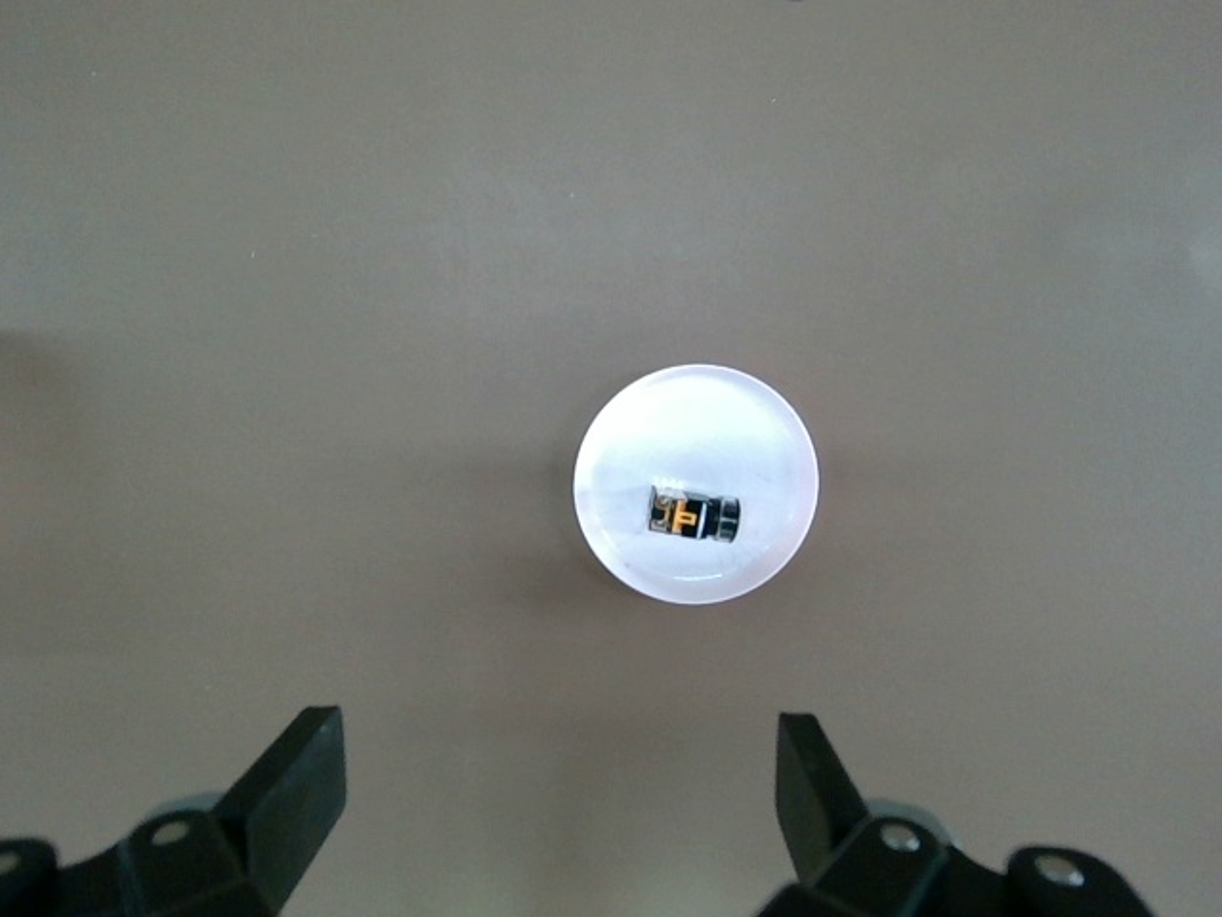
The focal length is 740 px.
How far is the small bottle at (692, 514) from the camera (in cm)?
55.5
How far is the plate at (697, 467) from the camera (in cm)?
56.2
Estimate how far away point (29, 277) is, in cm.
54.8
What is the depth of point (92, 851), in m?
0.624
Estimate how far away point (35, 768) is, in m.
0.612
